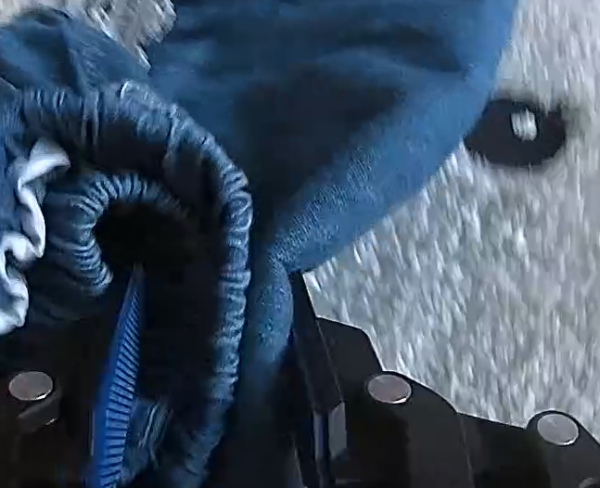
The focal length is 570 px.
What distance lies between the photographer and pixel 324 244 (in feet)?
0.410

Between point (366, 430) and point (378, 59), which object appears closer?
point (366, 430)

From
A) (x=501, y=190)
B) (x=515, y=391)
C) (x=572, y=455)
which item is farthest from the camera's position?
(x=501, y=190)

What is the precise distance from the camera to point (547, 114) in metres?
0.145

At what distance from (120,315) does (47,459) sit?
0.035 m

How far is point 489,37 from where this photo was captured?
0.138 meters

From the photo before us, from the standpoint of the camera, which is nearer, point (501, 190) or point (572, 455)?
point (572, 455)

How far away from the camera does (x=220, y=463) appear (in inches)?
4.23

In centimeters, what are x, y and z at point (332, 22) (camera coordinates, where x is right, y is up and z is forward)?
(1.0, 6.0, 14.8)

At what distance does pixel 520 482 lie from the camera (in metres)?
0.076

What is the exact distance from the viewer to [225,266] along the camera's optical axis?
10.6 cm

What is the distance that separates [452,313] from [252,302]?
0.158 ft

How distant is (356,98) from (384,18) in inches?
1.14

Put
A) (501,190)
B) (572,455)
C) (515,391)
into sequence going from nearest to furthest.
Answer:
(572,455) < (515,391) < (501,190)

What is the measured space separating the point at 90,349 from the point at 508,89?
130mm

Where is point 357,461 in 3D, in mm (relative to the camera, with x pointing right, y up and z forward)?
(9, -32, 78)

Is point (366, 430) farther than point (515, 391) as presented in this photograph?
No

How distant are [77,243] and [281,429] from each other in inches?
2.08

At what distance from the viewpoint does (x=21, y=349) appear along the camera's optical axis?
0.324 ft

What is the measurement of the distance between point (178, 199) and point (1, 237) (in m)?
0.035

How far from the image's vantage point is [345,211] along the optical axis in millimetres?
126

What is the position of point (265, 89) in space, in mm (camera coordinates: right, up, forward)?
(-9, 40, 145)

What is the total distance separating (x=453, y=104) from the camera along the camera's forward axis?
133 mm
